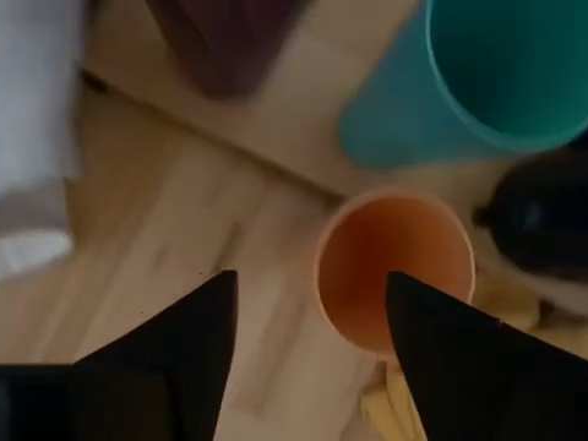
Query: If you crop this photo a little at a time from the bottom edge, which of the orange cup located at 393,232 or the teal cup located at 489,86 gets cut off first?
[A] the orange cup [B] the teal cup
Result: A
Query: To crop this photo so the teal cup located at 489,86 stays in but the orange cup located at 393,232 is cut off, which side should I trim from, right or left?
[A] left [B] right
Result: A
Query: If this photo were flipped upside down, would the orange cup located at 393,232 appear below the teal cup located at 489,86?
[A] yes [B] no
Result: B
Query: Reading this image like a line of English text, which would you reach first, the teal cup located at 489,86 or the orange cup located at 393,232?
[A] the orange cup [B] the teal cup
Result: A
